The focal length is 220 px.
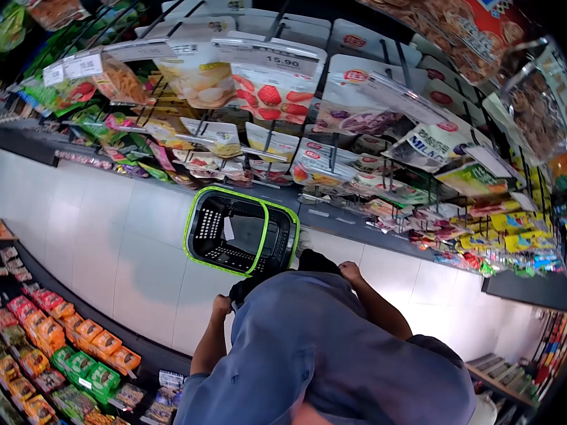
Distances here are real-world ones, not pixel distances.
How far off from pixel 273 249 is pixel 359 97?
1161mm

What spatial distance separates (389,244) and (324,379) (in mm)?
1380

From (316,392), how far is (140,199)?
5.591ft

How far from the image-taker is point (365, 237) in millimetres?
1314

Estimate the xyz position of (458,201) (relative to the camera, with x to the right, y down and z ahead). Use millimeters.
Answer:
(613, -39, 575)

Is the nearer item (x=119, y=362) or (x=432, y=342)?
(x=432, y=342)

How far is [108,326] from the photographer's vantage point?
3.704 ft

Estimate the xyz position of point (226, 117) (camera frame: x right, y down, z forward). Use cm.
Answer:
(-17.6, -30.0, 62.5)

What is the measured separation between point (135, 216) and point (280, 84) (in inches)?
62.80

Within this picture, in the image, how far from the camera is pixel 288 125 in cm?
59.4

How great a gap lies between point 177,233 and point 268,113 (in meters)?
1.418

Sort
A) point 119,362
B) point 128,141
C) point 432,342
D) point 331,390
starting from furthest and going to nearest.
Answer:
point 119,362
point 128,141
point 432,342
point 331,390

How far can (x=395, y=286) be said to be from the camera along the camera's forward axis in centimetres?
155.0

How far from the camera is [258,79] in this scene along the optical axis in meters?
0.282

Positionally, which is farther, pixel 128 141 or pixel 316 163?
pixel 128 141

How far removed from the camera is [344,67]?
0.230 m

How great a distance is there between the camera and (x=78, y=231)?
124.3 centimetres

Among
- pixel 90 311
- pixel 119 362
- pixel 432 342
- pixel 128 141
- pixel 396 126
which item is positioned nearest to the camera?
pixel 432 342

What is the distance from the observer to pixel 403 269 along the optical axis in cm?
152.7

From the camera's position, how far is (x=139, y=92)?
0.339 meters

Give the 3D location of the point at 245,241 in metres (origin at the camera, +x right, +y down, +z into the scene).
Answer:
(-0.246, 0.187, 1.400)

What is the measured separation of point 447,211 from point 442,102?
1.545 ft

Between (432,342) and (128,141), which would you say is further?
(128,141)
